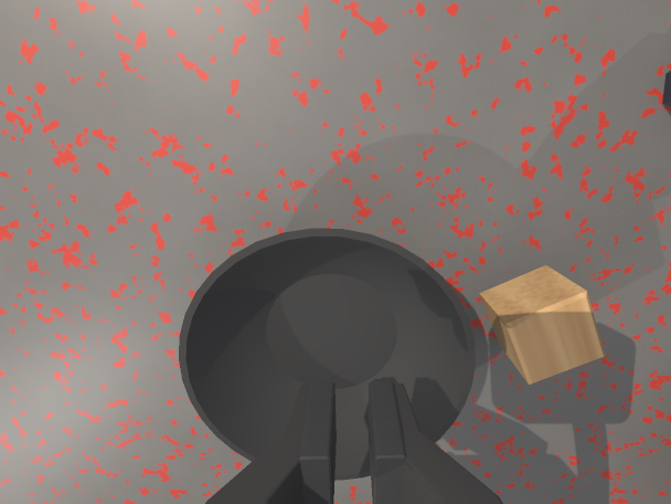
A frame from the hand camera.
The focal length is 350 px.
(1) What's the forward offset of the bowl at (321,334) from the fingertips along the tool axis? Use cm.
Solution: 5.2
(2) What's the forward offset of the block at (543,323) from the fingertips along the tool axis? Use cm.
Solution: 2.2
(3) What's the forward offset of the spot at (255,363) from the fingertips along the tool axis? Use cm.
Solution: 4.7
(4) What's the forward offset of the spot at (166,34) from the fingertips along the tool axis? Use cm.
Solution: 5.6
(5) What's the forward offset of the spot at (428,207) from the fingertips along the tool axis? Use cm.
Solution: 5.5
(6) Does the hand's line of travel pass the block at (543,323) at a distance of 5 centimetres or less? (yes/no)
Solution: no
